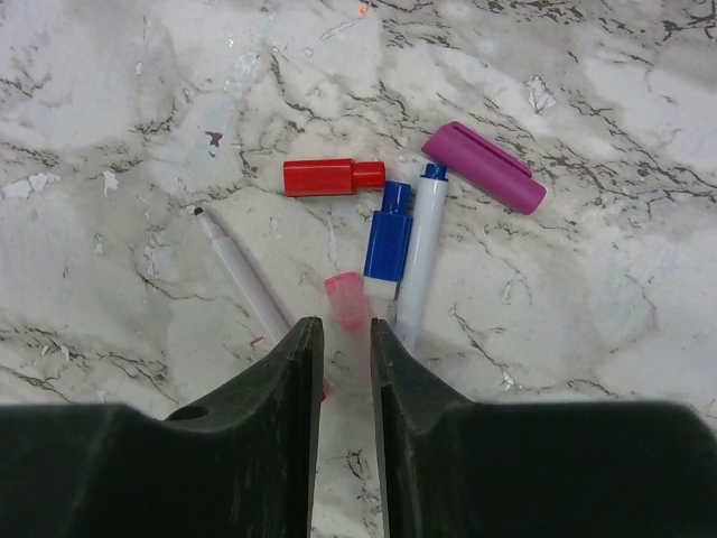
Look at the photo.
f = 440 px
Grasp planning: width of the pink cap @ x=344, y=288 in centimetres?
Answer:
approximately 1.3 cm
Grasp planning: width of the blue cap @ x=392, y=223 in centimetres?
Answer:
approximately 1.3 cm
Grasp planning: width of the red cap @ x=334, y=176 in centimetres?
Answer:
approximately 1.1 cm
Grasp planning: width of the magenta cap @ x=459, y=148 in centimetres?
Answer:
approximately 1.5 cm
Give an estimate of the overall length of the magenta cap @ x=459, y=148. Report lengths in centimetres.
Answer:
approximately 4.0 cm
